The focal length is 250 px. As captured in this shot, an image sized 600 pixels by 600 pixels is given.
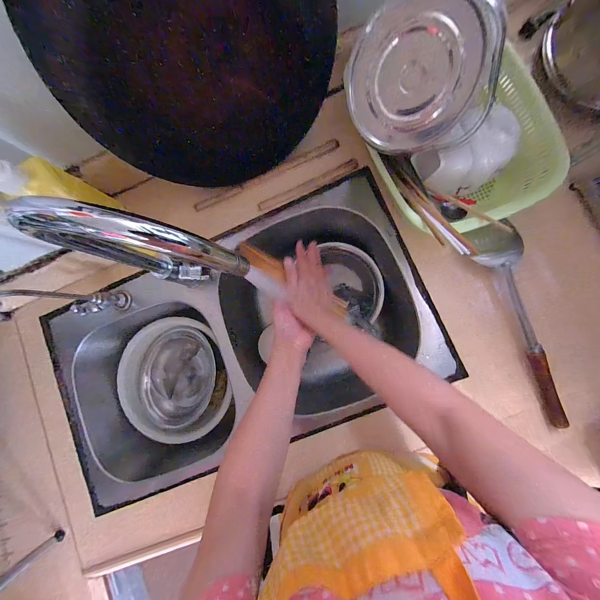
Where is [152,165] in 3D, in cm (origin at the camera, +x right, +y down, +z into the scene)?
(-25.0, -22.9, 43.2)

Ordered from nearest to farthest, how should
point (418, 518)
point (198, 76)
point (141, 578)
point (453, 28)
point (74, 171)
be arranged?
point (418, 518), point (453, 28), point (198, 76), point (74, 171), point (141, 578)

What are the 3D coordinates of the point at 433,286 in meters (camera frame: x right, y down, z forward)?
(0.250, -0.026, 0.477)

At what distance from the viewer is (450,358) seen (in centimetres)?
45.6

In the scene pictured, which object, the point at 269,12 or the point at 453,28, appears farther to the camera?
the point at 269,12

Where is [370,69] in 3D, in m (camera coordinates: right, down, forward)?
(0.071, -0.233, 0.257)

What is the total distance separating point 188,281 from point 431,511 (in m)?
0.454

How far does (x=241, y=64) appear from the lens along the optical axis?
388 mm

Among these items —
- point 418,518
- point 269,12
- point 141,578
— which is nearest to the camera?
point 418,518

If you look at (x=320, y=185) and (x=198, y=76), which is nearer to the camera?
(x=198, y=76)

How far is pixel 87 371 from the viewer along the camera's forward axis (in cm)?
57.0

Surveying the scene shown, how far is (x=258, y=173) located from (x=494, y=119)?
396 millimetres

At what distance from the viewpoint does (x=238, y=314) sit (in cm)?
55.2

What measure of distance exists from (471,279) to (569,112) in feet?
1.075

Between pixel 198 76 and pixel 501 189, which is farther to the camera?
pixel 501 189

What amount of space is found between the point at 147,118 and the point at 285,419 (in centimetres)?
49.4

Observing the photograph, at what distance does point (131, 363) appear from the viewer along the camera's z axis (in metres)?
0.633

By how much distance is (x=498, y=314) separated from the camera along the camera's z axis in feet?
1.470

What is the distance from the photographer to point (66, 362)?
546 mm

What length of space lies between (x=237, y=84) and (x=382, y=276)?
44.9cm

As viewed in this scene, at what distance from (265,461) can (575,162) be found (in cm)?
68.5

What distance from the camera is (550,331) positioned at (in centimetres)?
45.1

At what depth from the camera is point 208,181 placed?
1.650 ft
